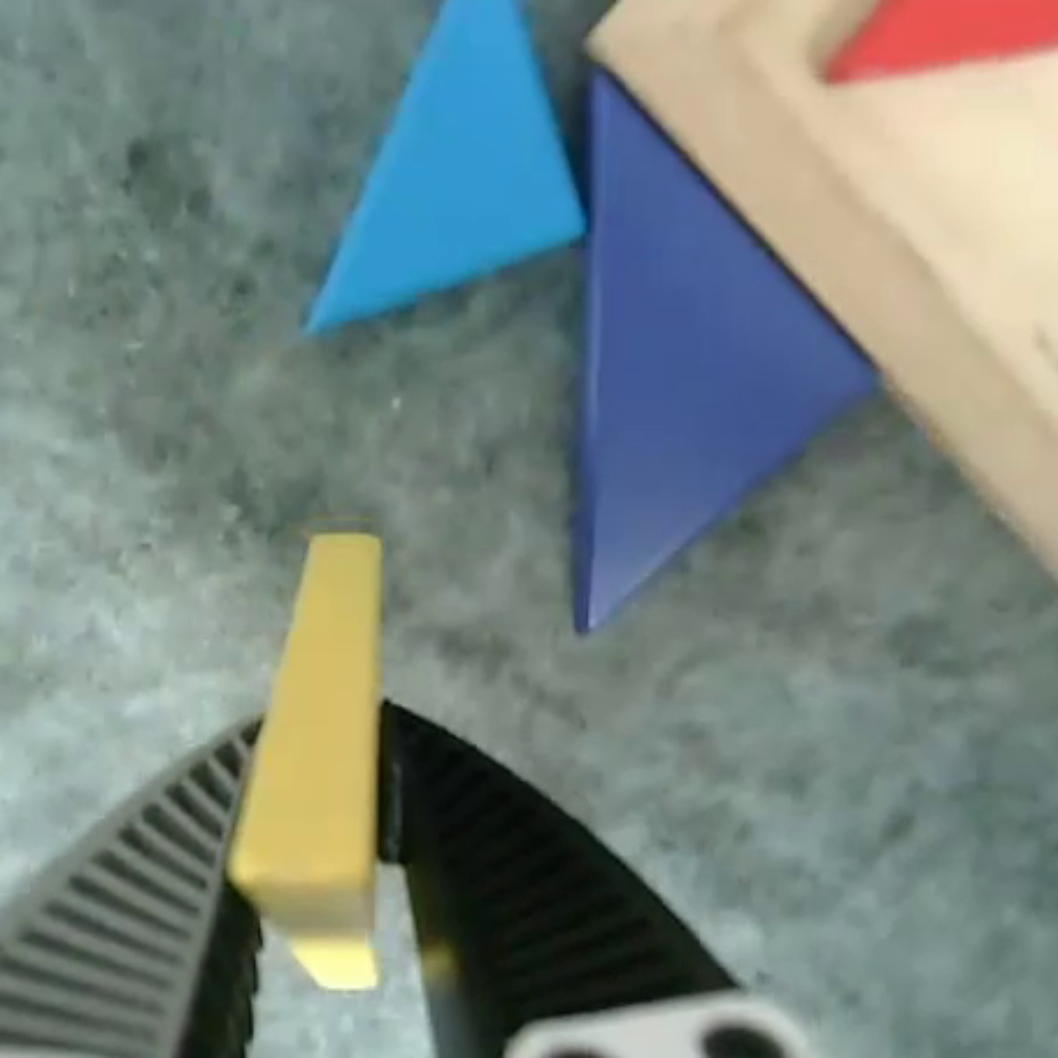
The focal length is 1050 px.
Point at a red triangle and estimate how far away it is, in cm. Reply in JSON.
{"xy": [908, 36], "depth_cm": 11.0}
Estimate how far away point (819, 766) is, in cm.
15.1
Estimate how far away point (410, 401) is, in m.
0.133
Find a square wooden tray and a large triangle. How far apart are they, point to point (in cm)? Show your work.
Square wooden tray: pixel (984, 215), depth ≈ 11.9 cm
Large triangle: pixel (715, 366), depth ≈ 12.4 cm
Offset across the image ≈ 3.3 cm
Depth offset = 12.4 − 11.9 = 0.5 cm
Total distance = √(offset across the image² + depth offset²) = √(3.3² + 0.5²) = 3.3 cm
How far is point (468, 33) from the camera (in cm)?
11.2
